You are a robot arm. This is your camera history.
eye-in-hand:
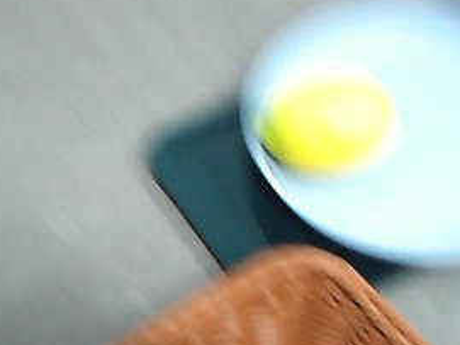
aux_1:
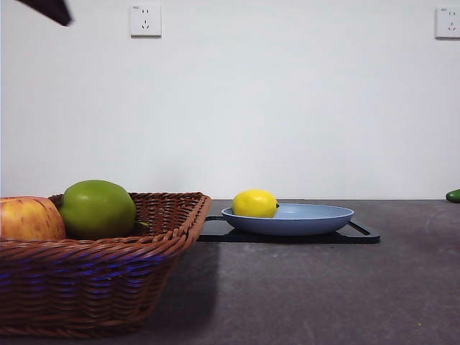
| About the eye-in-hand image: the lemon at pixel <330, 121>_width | 57 mm |
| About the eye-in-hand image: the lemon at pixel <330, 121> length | 81 mm |
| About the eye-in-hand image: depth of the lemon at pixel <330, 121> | 441 mm |
